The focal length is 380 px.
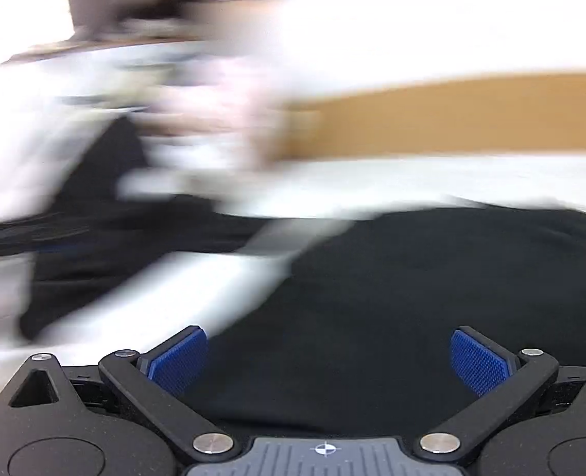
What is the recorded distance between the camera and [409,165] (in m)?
0.802

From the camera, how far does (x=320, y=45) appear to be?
113.7cm

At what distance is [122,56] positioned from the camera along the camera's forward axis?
1068 millimetres

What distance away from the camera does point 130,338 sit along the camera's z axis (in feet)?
1.099

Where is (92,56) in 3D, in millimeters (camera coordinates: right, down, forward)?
(-745, -654, 1168)

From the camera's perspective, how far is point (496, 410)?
0.059 meters

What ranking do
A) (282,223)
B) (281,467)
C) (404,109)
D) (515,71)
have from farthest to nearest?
(404,109)
(515,71)
(282,223)
(281,467)

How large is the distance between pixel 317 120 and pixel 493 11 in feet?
2.195

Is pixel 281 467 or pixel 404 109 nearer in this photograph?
pixel 281 467

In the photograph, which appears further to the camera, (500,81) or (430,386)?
(500,81)

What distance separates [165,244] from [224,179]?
357mm

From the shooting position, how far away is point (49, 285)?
41.8cm

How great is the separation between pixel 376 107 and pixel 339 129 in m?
0.165

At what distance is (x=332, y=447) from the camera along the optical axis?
53 mm

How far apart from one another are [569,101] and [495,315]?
71.6 centimetres

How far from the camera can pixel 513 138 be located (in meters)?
0.786

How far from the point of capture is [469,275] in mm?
308

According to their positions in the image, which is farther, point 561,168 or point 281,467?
point 561,168

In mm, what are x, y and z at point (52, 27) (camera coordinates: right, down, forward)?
(-1179, -997, 1389)

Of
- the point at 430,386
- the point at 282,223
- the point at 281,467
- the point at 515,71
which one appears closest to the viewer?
the point at 281,467

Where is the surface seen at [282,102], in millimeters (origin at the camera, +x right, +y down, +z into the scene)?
(-40, -469, 1297)

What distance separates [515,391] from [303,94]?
1300 millimetres

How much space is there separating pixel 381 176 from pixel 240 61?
2.184ft
